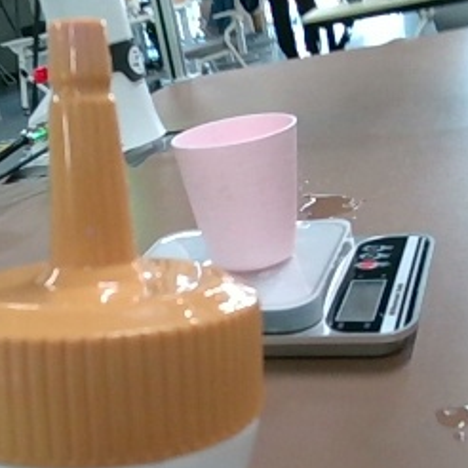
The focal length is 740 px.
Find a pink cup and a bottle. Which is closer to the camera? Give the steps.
Pink cup: at (240, 158), depth ≈ 41.4 cm
Bottle: at (92, 396), depth ≈ 9.4 cm
Comparison: 9.4 < 41.4
Closer to the camera: bottle
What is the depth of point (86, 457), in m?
0.096
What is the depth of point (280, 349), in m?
0.425
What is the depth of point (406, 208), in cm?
61.1
